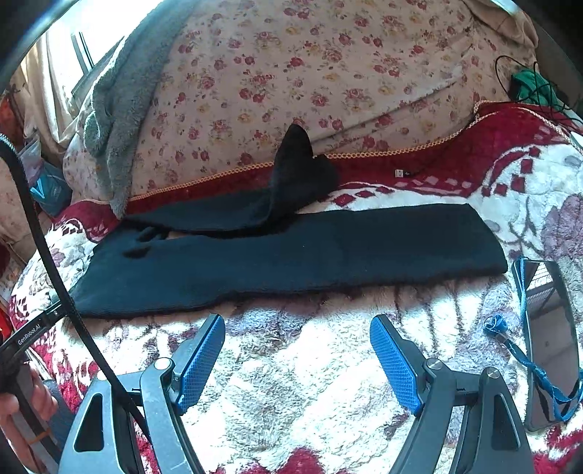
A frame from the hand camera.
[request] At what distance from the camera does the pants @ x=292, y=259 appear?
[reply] ~0.193 m
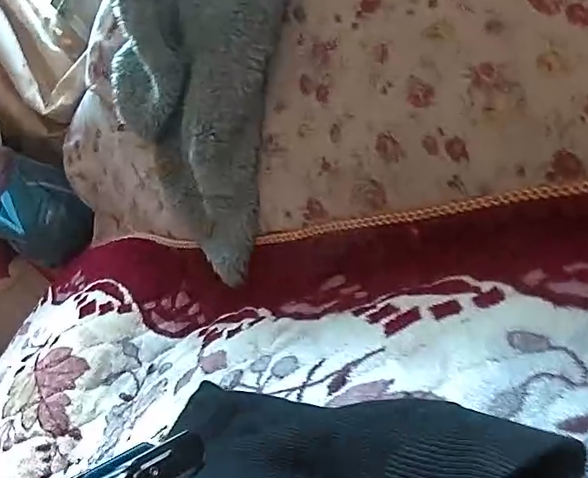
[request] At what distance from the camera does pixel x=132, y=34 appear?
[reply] ~0.581 m
